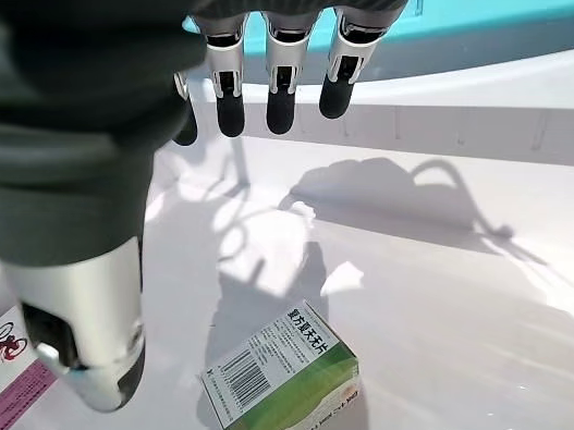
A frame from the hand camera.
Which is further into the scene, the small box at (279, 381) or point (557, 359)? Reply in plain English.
Comparing point (557, 359) and the small box at (279, 381), the more distant object is point (557, 359).
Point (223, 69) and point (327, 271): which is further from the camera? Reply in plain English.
Comparing how far point (223, 69) and point (327, 271) are from the camera, the farther is point (327, 271).
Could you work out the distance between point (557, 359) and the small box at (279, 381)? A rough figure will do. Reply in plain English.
The distance from point (557, 359) to the small box at (279, 381) is 15 cm.
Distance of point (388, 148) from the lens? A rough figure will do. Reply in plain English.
The distance from the camera to point (388, 148) is 22 cm.
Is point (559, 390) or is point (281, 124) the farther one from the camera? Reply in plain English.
For point (559, 390) versus point (281, 124), the deeper object is point (559, 390).
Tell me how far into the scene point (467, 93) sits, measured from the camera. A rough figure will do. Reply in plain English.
Seen from the camera, point (467, 93) lies at a depth of 16 cm.
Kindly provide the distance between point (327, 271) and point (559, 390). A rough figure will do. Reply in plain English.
The distance of point (327, 271) from point (559, 390) is about 14 cm.
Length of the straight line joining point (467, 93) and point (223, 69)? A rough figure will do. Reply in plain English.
The straight-line distance between point (467, 93) and point (223, 69) is 11 cm.
